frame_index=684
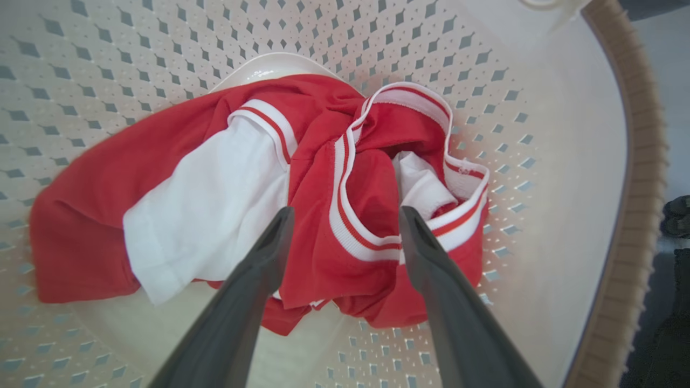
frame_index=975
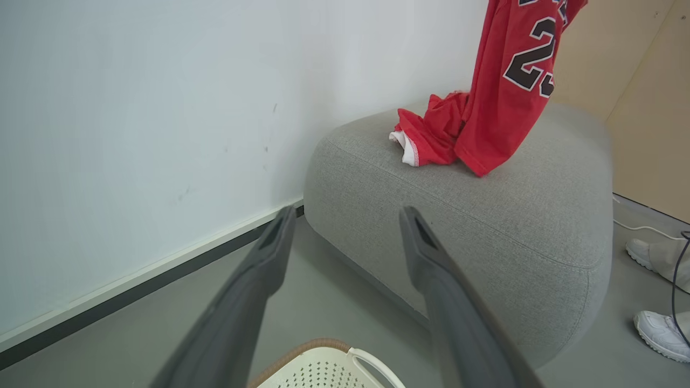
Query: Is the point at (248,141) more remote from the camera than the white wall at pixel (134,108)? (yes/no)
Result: Yes.
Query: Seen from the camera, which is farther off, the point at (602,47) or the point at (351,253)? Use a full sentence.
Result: Out of the point at (602,47) and the point at (351,253), the one further from the camera is the point at (602,47).
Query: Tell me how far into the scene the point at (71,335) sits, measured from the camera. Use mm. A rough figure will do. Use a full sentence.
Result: The range from the camera to the point at (71,335) is 443 millimetres.
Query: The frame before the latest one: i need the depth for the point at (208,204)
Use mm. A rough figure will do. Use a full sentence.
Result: The image puts the point at (208,204) at a depth of 157 millimetres.
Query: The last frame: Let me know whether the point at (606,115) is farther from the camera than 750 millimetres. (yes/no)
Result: Yes.
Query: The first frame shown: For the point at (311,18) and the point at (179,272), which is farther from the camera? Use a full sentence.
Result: Of the point at (311,18) and the point at (179,272), the one with the larger depth is the point at (311,18).
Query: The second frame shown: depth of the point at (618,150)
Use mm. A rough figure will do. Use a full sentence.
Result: Measured from the camera, the point at (618,150) is 1182 millimetres away.
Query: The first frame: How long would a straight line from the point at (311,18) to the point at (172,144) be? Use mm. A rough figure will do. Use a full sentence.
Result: Measured point to point, the point at (311,18) and the point at (172,144) are 130 millimetres apart.
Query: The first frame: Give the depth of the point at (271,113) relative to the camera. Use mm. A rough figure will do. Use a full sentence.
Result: The range from the camera to the point at (271,113) is 166 millimetres.
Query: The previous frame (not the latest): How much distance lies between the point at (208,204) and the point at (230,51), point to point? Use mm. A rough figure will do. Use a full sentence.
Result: The distance from the point at (208,204) to the point at (230,51) is 108 millimetres.
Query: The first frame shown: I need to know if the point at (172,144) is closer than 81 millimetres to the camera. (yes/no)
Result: No.
